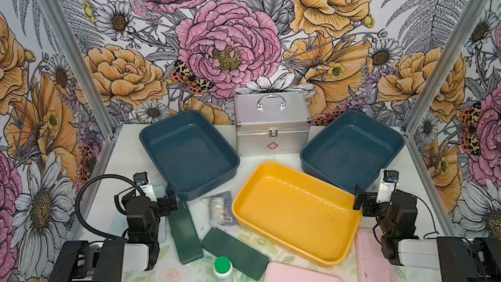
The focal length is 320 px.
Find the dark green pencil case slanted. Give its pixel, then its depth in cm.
(250, 262), 88.2 cm
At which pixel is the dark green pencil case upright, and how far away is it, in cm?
(188, 248), 91.4 cm
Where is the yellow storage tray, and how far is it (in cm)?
(272, 199), 102.7 cm
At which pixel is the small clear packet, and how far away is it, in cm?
(222, 212), 96.5 cm
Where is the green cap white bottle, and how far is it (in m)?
(223, 266), 0.792 m
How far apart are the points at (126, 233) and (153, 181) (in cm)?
36.4
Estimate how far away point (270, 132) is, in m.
1.072
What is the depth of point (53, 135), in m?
0.923
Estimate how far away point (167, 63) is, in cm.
105.9
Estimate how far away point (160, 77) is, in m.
1.101
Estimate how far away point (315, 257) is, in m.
0.836
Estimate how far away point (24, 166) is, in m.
0.798
